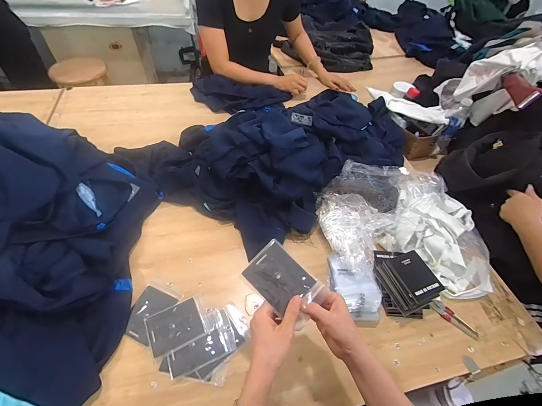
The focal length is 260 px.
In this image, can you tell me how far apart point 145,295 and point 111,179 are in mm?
311

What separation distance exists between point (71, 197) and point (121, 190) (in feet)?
0.39

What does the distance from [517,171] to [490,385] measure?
1048mm

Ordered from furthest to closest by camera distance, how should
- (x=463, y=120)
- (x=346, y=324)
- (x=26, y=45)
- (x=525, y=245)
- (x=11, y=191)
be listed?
1. (x=26, y=45)
2. (x=463, y=120)
3. (x=525, y=245)
4. (x=11, y=191)
5. (x=346, y=324)

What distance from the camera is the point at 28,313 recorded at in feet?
1.50

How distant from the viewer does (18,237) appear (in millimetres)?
492

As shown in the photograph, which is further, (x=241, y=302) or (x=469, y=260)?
(x=469, y=260)

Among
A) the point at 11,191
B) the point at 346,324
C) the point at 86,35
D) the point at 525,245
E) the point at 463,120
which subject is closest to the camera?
the point at 346,324

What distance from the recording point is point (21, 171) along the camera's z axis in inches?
19.47

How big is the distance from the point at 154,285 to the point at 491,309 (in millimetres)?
747

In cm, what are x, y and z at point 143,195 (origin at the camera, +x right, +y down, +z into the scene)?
(-34.4, -1.9, 69.2)

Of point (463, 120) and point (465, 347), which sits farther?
point (463, 120)

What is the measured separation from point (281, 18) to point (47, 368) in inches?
50.80

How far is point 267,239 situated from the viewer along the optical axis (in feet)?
2.12

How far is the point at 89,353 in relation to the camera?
46.9 centimetres

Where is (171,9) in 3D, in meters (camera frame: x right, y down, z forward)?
(-0.635, -1.241, 1.644)

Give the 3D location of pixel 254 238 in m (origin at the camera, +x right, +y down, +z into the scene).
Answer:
(-0.042, 0.092, 0.654)

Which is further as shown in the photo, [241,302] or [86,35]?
[86,35]

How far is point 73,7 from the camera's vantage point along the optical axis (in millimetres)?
1489

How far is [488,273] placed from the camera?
2.056ft

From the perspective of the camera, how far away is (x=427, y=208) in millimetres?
620

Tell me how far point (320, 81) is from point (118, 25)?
1307 millimetres

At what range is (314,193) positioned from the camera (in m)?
0.72
